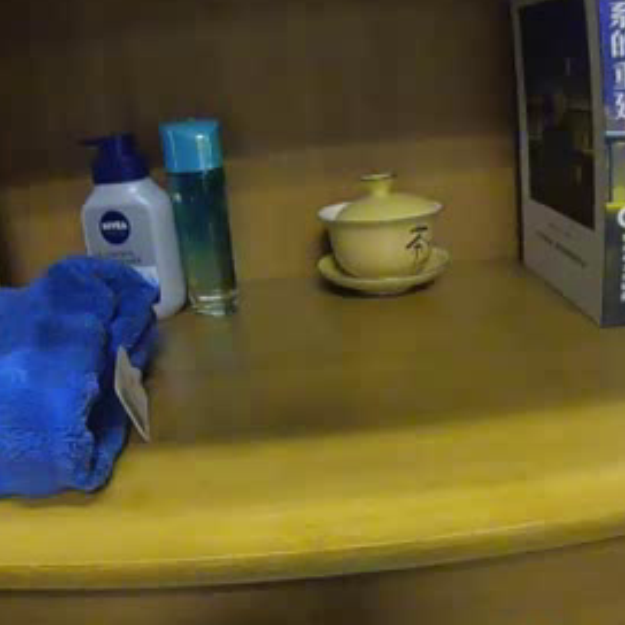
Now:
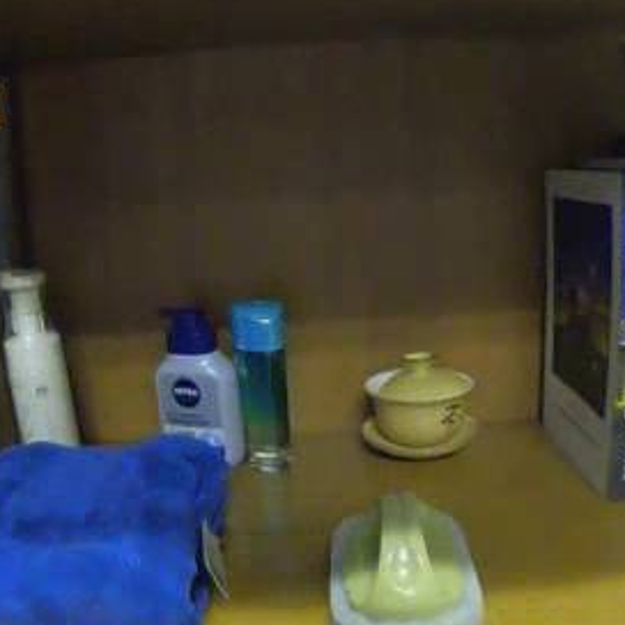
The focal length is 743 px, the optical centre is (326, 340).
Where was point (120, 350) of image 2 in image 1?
[47, 197]
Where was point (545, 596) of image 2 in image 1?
[538, 424]
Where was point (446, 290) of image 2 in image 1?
[406, 117]
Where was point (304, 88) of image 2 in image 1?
out of view
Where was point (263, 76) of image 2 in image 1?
out of view
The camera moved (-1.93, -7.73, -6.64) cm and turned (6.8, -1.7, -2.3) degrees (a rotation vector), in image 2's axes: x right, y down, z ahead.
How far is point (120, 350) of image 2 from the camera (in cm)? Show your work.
Match in image 1: (47, 197)
Lens distortion: too large to triangulate
Estimated depth ≈ 63.9 cm
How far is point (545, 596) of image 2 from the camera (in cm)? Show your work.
Match in image 1: (538, 424)
Lens distortion: too large to triangulate
Estimated depth ≈ 37.3 cm
